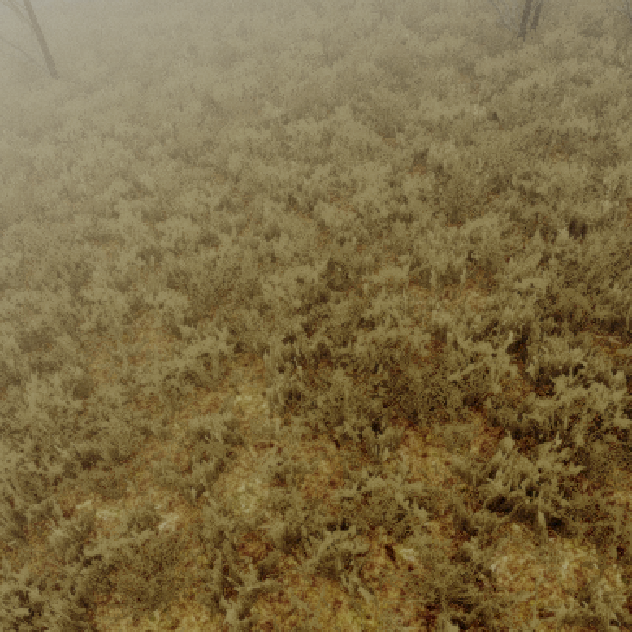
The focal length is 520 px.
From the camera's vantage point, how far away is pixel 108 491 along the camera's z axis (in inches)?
163

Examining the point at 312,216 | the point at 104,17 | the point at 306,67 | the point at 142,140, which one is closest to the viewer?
the point at 312,216

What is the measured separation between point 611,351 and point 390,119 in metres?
4.97

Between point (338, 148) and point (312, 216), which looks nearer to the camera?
point (312, 216)

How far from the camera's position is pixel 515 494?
3.86 m

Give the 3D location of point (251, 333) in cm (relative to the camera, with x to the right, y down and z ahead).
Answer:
(-68, 19, 516)

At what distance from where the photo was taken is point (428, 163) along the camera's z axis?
7.61 meters

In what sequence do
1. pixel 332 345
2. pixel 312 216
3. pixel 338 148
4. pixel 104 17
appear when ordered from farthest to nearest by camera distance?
pixel 104 17 > pixel 338 148 > pixel 312 216 > pixel 332 345

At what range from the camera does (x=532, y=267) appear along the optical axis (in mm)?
5514

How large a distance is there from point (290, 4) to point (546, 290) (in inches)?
450

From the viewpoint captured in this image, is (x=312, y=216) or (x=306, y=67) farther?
(x=306, y=67)

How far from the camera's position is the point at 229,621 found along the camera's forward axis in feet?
10.9

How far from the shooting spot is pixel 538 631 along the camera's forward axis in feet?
11.3

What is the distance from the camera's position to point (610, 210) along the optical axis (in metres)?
6.50

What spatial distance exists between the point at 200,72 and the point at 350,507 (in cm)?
993

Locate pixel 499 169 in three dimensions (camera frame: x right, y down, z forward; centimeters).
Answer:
(224, -182, 696)

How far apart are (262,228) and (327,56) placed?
6.14 meters

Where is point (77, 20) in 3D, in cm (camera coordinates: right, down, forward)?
(-706, -865, 1489)

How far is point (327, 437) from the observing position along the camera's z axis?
4.61 meters

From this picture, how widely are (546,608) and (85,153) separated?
27.7ft

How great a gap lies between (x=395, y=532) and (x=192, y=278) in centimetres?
333

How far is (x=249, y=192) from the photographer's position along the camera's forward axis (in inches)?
292
